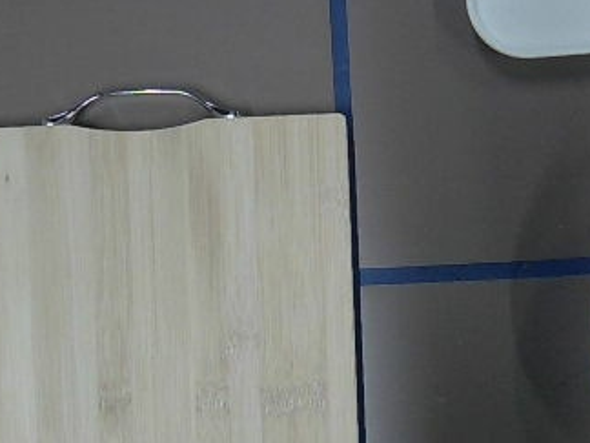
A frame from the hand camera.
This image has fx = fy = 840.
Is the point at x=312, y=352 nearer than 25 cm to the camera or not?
no
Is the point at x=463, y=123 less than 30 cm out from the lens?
no
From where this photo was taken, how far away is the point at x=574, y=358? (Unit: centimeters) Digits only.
48.2
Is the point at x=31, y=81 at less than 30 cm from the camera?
no
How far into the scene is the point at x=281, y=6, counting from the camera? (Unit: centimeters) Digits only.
49.8
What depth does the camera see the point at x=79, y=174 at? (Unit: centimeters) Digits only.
50.3
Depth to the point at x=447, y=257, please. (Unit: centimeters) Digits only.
48.8
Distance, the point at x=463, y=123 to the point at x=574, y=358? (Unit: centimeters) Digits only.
15.1
